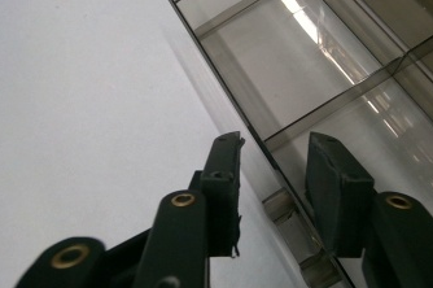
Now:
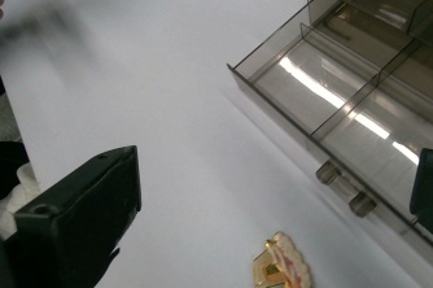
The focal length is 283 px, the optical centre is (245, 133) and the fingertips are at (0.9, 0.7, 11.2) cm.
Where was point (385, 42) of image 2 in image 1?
[425, 5]
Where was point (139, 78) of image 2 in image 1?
out of view
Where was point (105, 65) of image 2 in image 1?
out of view
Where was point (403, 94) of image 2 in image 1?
[430, 95]
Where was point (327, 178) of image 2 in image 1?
[277, 215]
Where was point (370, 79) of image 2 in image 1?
[386, 64]
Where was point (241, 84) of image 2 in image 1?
[188, 32]
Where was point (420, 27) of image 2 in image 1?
out of view
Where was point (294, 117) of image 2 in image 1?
[258, 99]
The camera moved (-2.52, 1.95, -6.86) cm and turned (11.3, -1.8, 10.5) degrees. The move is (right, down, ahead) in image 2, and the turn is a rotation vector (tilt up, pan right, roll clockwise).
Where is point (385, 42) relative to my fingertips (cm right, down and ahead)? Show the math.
Match in image 1: (425, 5)
Lens distortion: small
Without the rotation = (425, 5) rotated by (-11.3, 1.8, -10.5) degrees = (403, 37)
Parallax in x = 403 - 385 = 18 px
Pixels from centre = 403 - 245 = 158 px
Depth = (focal length × move right - pixels from centre × move ahead) / parallax = (283 × (-2.52) - 158 × (-6.86)) / 18 = (-713.16 - (-1083.88)) / 18 = 370.72 / 18 = 20.6 cm
Right of the camera = (x - centre x) × depth / focal length = (385 - 245) × 20.6 / 283 = 10.2 cm
Down from the camera = (y - centre y) × depth / focal length = (42 - 133) × 20.6 / 283 = -6.6 cm
Offset = (right, down, depth) - fingertips = (10.2, -6.6, 20.6) - (0.9, 0.7, 11.2) = (9.3, -7.3, 9.4) cm
If I closed now, would that point be between the fingertips? no
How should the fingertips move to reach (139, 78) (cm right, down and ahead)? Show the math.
Match in image 1: out of view, so can't triangulate
Depth ≈ 26.3 cm
Right of the camera = (x - centre x) × depth / focal length = (139 - 245) × 26.3 / 283 = -9.9 cm
Down from the camera = (y - centre y) × depth / focal length = (78 - 133) × 26.3 / 283 = -5.1 cm
Offset = (right, down, depth) - fingertips = (-9.9, -5.1, 26.3) - (0.9, 0.7, 11.2) = (-10.8, -5.8, 15.1) cm
If I closed now, would that point be between the fingertips? no
